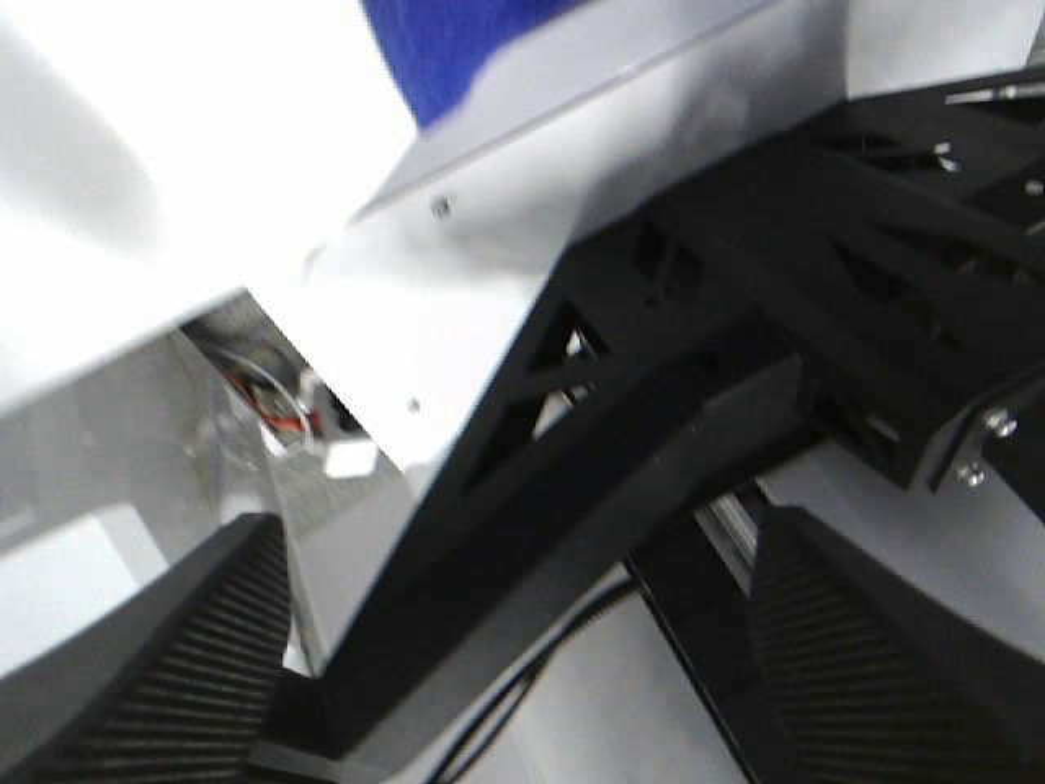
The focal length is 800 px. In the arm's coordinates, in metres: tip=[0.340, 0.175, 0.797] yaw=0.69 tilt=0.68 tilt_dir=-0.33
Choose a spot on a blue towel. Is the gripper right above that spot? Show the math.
Blue towel: at (436, 41)
Spot straight below the gripper: (390, 277)
Offset right in the image ≈ 0.013 m
Offset up in the image ≈ 0.045 m
Image right, in the arm's axes = (cos(yaw), sin(yaw)) = (cos(0.69), sin(0.69)) = (0.771, 0.637)
Image up, in the arm's axes = (-sin(yaw), cos(yaw)) = (-0.637, 0.771)
Move = offset right × image right + offset up × image up = 0.013 × (0.771, 0.637) + 0.045 × (-0.637, 0.771) = (-0.019, 0.043) m
Goal = tip + move = (0.340, 0.175) + (-0.019, 0.043) = (0.321, 0.218) m
Distance to move = √((-0.019)² + 0.043²) = 0.047 m
Lined up (within 0.02 m)? 0.047 ≥ 0.02, so no
